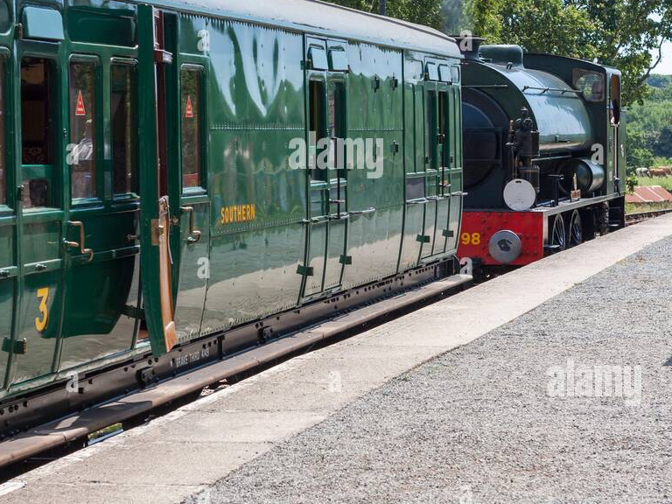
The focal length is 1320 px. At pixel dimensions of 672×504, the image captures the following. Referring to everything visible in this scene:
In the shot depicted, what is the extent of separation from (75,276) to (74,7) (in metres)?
1.69

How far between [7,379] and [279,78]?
4.62 metres

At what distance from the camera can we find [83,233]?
8.35m

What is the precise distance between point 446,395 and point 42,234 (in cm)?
338

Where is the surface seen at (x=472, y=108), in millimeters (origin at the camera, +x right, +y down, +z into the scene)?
(2160, -2255, 20735)

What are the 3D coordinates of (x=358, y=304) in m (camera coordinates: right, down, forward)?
(0.25, 0.58, 14.58)

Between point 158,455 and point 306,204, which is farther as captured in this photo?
point 306,204

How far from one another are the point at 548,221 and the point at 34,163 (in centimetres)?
1444

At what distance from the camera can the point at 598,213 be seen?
26553 millimetres

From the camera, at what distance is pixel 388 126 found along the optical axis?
1444 cm

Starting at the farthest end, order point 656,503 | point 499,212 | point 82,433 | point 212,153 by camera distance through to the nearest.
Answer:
point 499,212, point 212,153, point 82,433, point 656,503

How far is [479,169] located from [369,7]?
26.9 meters

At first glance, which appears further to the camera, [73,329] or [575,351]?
[575,351]

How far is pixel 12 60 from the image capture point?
24.8 feet

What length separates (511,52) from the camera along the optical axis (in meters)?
22.0

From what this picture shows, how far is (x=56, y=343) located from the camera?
26.9 ft

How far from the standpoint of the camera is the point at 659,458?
7.64 m

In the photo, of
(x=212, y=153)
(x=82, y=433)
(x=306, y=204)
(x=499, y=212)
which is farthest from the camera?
(x=499, y=212)

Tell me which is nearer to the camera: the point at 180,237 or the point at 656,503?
the point at 656,503

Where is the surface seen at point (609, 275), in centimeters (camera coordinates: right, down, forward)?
(373, 32, 1803)

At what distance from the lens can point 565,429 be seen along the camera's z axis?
8.52 meters

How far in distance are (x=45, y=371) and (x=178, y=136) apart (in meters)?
1.97

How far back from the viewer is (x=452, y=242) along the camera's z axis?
17.8m
